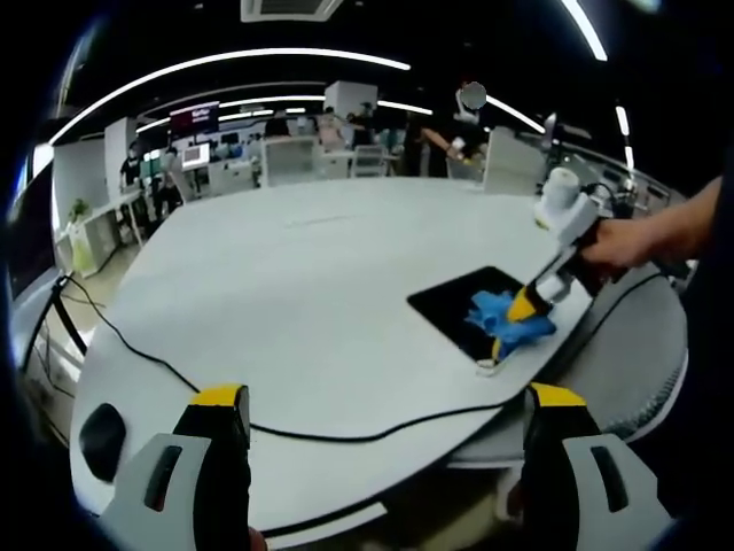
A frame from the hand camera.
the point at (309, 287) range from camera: 36 centimeters.
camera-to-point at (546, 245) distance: 63 centimeters.
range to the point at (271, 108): 296 centimeters.
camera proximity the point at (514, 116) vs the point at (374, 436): The point at (374, 436).
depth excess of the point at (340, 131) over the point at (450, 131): 178 centimeters.
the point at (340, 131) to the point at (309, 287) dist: 382 centimeters.
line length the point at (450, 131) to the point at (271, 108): 321 centimeters.
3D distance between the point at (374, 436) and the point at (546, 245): 73 centimeters.
